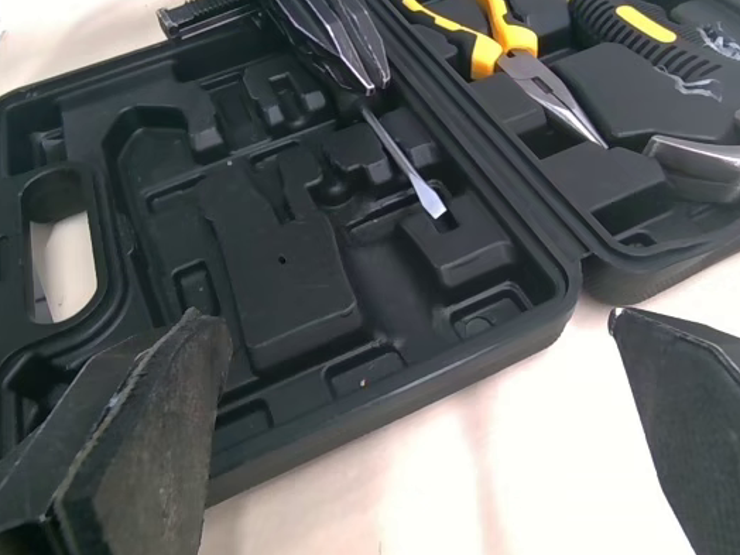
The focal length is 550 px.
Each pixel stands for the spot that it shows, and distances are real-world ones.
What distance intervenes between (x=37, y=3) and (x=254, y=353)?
358mm

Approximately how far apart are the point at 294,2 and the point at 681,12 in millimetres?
180

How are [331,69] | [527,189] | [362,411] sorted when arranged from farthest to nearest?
[331,69]
[527,189]
[362,411]

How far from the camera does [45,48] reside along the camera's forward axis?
35.3 centimetres

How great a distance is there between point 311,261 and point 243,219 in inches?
1.40

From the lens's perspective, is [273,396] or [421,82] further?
[421,82]

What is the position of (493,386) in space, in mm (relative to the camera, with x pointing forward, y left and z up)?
(182, -40, -36)

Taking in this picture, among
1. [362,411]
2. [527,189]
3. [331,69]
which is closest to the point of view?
[362,411]

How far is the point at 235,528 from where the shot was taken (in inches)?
6.62

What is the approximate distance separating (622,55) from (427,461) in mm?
194

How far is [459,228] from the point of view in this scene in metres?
0.201

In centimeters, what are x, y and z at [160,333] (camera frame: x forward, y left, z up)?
(8.1, 3.0, -0.8)

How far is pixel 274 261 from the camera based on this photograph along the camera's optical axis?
0.661ft

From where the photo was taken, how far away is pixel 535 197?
0.658ft

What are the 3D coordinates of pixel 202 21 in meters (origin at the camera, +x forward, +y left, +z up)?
(0.277, 0.084, 0.128)

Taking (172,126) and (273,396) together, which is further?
(172,126)

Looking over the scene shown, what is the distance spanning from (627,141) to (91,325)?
0.690 ft

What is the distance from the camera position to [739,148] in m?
0.200

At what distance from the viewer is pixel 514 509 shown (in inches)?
6.33

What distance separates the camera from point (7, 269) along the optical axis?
0.208 metres

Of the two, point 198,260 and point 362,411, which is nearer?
point 362,411

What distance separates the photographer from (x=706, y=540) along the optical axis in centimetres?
7.2

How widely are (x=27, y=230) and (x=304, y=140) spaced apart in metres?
0.118
